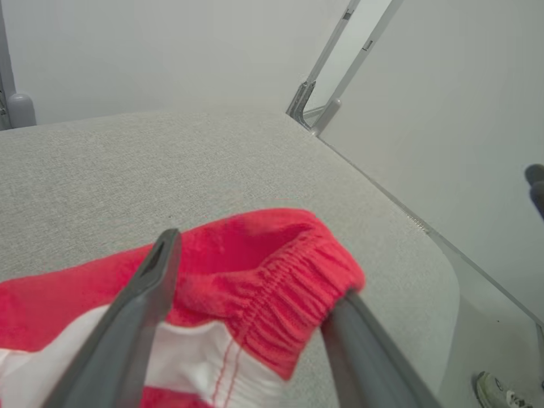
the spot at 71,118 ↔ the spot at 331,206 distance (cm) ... 57
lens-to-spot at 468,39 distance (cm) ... 86
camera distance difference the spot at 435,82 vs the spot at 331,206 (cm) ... 55
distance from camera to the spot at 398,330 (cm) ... 30
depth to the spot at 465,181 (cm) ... 98
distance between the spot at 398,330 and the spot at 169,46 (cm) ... 68
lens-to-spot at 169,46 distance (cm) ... 60
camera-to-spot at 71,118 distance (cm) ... 55
